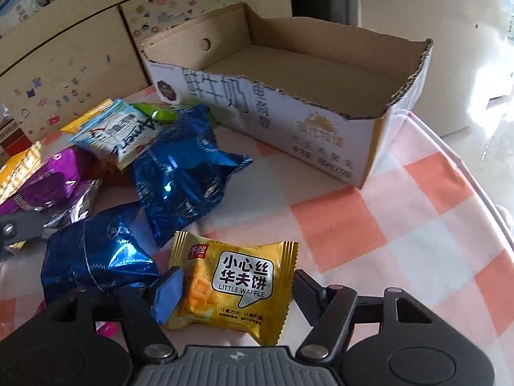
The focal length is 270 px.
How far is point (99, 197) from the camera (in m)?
0.231
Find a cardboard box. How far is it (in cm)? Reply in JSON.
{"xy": [326, 93], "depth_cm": 25.9}
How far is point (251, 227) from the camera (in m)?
0.186
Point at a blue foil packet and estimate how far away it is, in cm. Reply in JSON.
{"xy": [182, 175], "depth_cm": 16.9}
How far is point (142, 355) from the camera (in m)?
0.054
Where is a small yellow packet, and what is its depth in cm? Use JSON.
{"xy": [235, 288], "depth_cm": 12.5}
